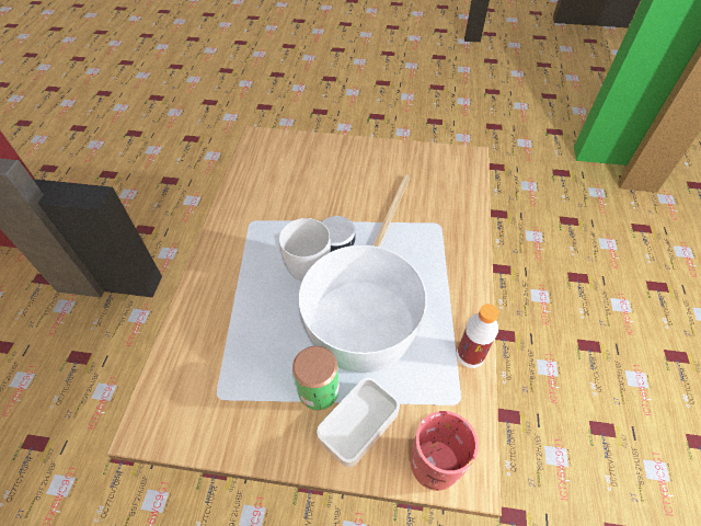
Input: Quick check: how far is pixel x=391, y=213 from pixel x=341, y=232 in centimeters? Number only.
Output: 14.2
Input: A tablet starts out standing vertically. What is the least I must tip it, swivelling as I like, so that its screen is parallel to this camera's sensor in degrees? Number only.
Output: 54
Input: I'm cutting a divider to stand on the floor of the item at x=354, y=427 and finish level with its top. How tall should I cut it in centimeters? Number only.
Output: 2.6
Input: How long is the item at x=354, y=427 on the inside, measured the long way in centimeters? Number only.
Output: 13.0
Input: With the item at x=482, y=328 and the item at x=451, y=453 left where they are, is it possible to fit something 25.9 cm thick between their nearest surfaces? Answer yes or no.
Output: No
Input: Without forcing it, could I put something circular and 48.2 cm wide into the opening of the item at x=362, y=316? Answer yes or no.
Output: No
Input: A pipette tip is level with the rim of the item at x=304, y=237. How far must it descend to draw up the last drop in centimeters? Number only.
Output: 10.9
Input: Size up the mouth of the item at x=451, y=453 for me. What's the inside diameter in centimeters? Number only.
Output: 8.1
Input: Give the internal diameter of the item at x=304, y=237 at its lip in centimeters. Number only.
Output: 9.6
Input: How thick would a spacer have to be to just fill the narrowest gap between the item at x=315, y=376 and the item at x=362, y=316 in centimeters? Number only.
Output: 0.6
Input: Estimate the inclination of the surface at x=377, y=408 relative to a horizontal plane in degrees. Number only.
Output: 0
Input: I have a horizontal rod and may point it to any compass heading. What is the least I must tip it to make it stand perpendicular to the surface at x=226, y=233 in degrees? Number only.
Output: 90
